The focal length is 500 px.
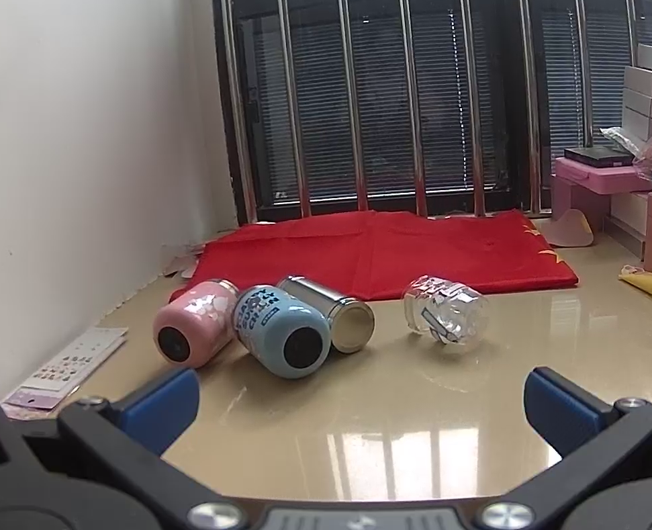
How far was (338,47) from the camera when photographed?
1.06 m

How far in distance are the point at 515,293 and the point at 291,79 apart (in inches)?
26.34

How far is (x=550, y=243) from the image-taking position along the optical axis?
858mm

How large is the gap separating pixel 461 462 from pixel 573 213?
0.69 metres

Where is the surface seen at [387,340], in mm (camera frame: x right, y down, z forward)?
(73, 92, 598)

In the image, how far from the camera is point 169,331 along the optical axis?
554 millimetres

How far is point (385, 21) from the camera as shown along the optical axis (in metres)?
1.02

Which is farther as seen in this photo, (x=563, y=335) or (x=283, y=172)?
(x=283, y=172)

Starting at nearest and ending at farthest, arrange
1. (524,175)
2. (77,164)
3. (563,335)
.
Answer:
(563,335) < (77,164) < (524,175)

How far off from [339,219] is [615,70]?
0.73 m

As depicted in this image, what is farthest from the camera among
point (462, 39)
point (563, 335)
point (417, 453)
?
point (462, 39)

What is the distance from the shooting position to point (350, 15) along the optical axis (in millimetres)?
1021

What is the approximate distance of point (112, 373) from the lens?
58.8 centimetres

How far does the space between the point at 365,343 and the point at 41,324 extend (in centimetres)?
45.1

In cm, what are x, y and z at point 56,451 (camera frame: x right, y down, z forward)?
(-5.2, 3.5, 8.1)

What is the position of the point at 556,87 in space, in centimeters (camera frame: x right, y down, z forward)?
(53.7, -41.8, 103.6)

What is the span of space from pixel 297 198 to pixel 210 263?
38.4 cm

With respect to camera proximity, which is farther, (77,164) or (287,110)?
(287,110)

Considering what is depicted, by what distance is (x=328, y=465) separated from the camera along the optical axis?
395 mm

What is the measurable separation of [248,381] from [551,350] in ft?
1.11

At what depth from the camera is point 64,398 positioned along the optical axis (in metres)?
0.53

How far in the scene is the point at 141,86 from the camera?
2.989ft

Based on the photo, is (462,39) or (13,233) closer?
(13,233)
